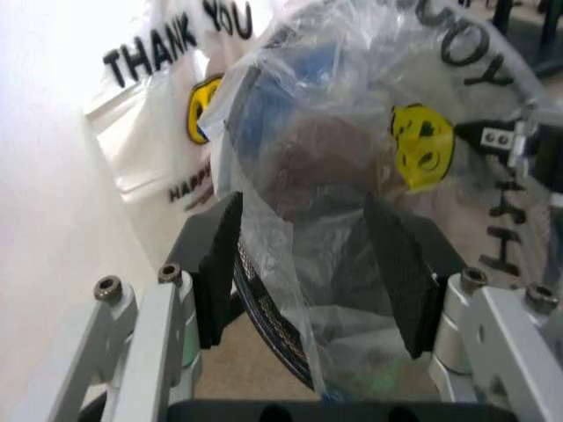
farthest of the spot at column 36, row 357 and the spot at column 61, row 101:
spot at column 36, row 357
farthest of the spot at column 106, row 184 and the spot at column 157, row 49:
spot at column 106, row 184
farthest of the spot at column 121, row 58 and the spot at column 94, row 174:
spot at column 94, row 174
